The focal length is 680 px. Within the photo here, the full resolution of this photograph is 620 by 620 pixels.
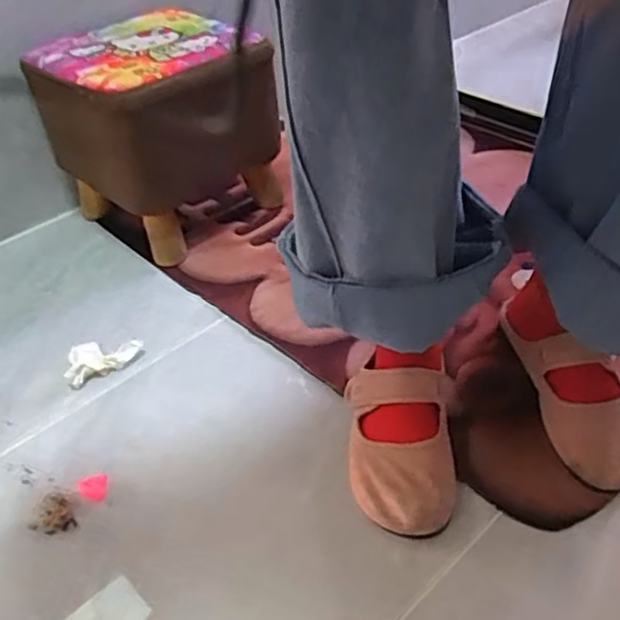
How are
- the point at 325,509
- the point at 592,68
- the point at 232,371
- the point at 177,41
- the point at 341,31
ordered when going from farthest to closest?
the point at 177,41 > the point at 232,371 > the point at 325,509 > the point at 592,68 > the point at 341,31

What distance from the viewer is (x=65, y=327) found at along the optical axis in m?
0.854

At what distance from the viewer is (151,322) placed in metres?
0.834

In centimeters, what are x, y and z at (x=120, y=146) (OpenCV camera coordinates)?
(-24.3, -20.9, 88.6)

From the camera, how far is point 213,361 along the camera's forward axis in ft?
2.595

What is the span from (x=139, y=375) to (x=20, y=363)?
0.149 meters

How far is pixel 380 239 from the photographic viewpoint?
1.558ft

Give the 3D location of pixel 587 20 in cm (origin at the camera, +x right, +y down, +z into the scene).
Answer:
(19.8, -20.7, 47.5)

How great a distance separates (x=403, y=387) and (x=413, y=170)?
0.798ft

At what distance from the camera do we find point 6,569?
61.2cm

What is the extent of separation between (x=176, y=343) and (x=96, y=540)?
25.6 cm

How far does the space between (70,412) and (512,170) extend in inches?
27.45

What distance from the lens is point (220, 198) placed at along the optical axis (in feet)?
3.535

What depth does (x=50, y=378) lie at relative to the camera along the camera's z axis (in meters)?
0.788

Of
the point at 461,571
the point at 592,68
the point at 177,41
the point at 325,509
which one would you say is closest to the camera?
the point at 592,68

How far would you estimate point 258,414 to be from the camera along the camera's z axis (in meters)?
0.725

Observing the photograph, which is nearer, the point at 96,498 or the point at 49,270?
the point at 96,498

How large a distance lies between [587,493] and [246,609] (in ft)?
1.043

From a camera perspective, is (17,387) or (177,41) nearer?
(17,387)

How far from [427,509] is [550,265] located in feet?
0.758

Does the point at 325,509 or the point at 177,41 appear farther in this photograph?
the point at 177,41

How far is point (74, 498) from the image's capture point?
656 millimetres

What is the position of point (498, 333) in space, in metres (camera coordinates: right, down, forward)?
(0.220, 0.027, 0.787)
